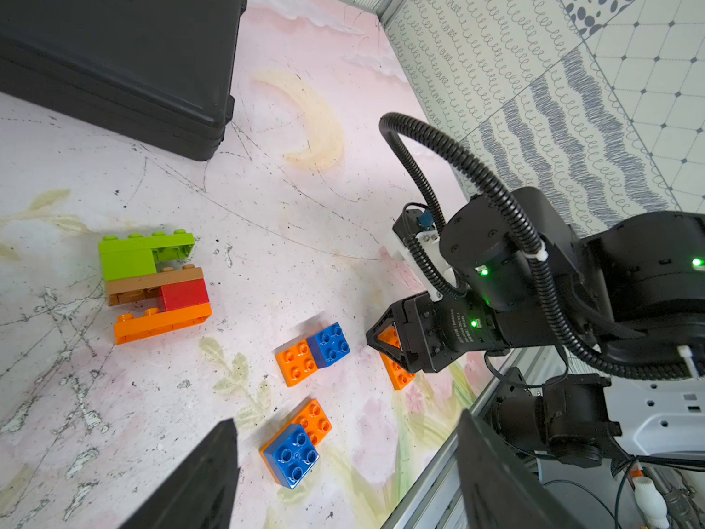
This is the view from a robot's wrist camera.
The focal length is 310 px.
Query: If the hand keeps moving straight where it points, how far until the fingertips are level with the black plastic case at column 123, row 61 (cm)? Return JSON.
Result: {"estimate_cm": 21.9}
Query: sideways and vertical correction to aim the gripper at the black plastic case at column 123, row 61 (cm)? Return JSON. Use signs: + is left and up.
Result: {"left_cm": 17.5, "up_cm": 11.0}
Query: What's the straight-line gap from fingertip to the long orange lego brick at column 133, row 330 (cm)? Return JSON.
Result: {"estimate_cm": 19.3}
